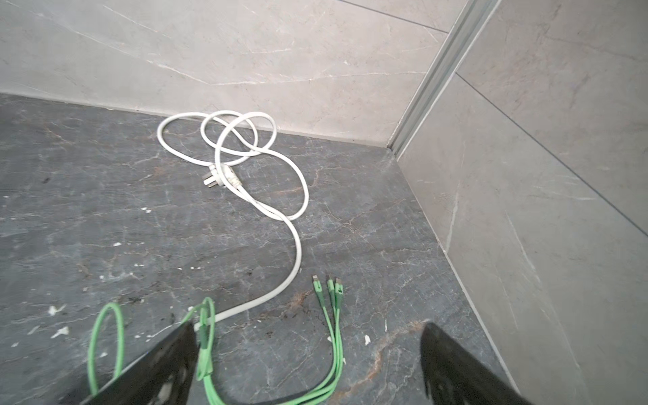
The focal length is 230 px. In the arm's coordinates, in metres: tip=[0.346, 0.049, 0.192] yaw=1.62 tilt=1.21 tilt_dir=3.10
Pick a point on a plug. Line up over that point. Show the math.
Plug: at (213, 177)
Going straight down, the gripper lands at: (265, 383)
Gap right in the picture ≈ -0.111 m
Gap up in the picture ≈ 0.233 m
Picture right, in the arm's axes = (cos(yaw), sin(yaw)) = (cos(1.62), sin(1.62)) = (-0.049, 0.999)
Picture up, in the arm's axes = (-sin(yaw), cos(yaw)) = (-0.999, -0.049)
Move = gap right × picture right + gap up × picture up = -0.111 × (-0.049, 0.999) + 0.233 × (-0.999, -0.049) = (-0.227, -0.122) m
Goal = tip + move = (0.346, 0.049) + (-0.227, -0.122) = (0.119, -0.073) m
Distance to move = √((-0.227)² + (-0.122)²) = 0.258 m
Lined up before moving (within 0.02 m)? 0.258 ≥ 0.02, so no
